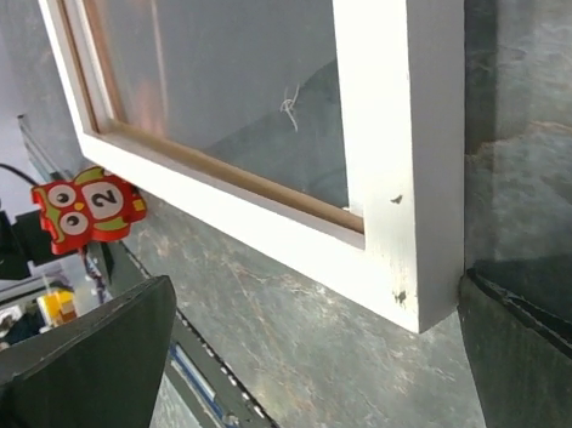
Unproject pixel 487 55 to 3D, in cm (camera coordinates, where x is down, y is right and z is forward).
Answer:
(-3.8, 4.8, 12.1)

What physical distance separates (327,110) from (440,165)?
0.056 m

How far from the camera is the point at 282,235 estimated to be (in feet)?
0.633

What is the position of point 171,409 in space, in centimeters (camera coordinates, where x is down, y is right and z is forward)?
(20.3, -11.8, 54.8)

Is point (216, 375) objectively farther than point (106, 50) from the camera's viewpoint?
Yes

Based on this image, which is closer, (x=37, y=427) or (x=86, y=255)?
(x=37, y=427)

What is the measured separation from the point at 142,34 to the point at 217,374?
0.773 feet

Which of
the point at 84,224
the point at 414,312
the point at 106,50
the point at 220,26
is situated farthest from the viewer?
the point at 84,224

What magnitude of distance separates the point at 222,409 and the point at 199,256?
137 mm

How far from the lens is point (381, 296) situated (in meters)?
0.151

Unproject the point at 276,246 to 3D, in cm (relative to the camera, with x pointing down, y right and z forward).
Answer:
(1.2, -0.3, 19.9)

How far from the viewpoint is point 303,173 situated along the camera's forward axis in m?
0.198

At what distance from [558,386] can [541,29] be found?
0.239ft

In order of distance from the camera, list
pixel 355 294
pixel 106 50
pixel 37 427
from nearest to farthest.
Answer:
pixel 37 427
pixel 355 294
pixel 106 50

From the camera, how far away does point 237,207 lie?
0.218 m

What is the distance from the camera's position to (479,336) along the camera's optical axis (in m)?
0.128

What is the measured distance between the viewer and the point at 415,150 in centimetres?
12.4

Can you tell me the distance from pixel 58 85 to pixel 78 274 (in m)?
0.366

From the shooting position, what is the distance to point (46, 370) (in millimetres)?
83

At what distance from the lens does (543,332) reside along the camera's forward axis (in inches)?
3.75

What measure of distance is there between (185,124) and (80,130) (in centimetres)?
13.2

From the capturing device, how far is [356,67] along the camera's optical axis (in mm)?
129

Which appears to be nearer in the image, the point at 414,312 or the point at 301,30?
the point at 414,312
